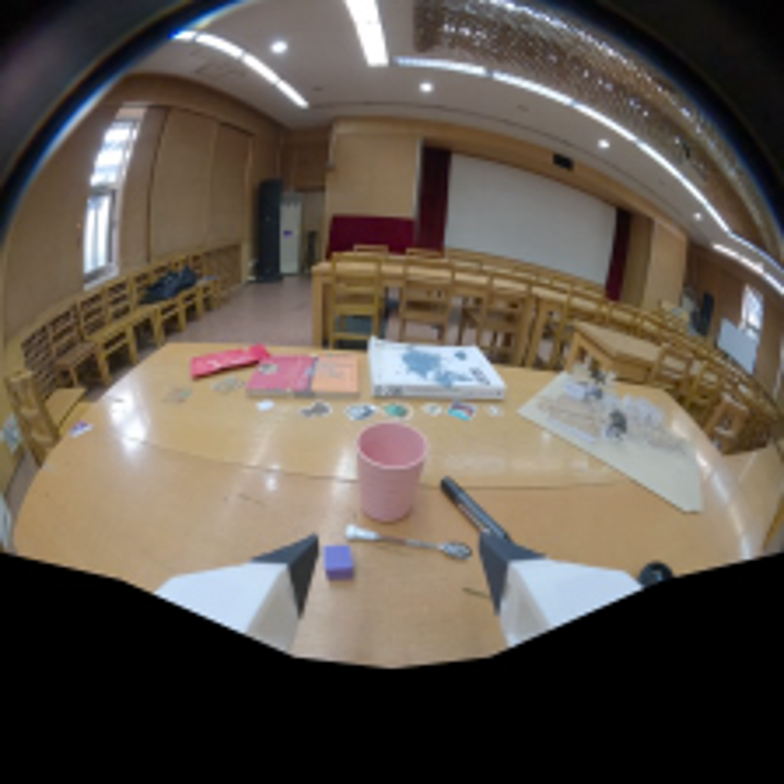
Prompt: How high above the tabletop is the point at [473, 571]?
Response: It's 0.000 meters up.

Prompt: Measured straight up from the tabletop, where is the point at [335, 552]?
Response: It's 0.029 meters up.

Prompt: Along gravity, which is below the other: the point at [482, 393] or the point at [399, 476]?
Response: The point at [482, 393] is lower.

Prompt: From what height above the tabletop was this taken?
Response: It's 0.316 meters up.

